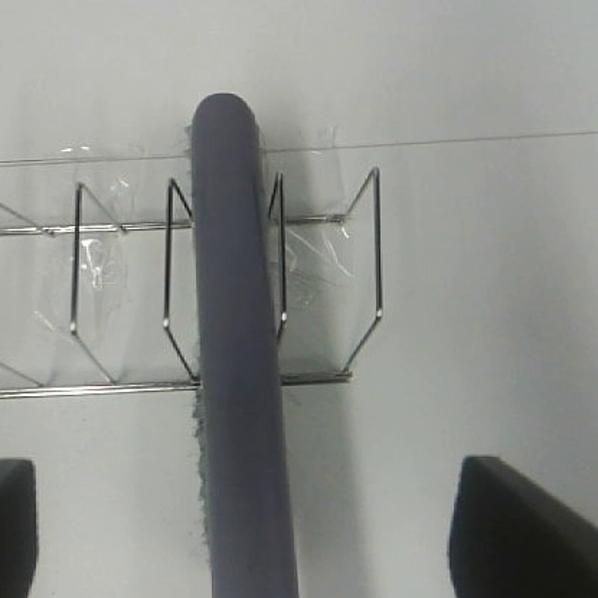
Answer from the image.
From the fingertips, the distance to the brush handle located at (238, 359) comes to 136 millimeters.
